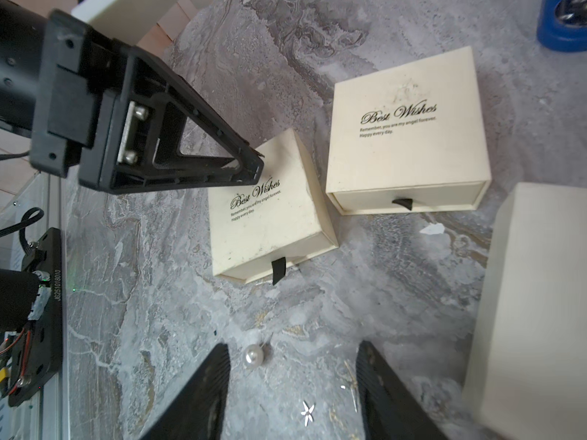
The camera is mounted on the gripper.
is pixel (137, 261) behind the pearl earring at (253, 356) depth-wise Yes
